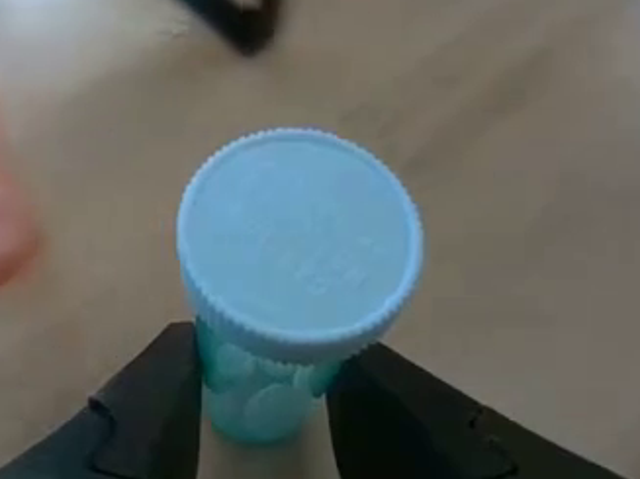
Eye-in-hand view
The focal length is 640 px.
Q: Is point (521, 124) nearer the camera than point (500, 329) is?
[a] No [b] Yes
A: a
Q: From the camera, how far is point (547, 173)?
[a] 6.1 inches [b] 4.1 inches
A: a
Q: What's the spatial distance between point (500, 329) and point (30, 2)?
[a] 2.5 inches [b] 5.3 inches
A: b
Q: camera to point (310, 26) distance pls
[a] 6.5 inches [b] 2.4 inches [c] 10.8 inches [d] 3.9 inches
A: a
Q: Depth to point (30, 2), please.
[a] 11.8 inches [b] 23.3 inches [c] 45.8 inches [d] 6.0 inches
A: d
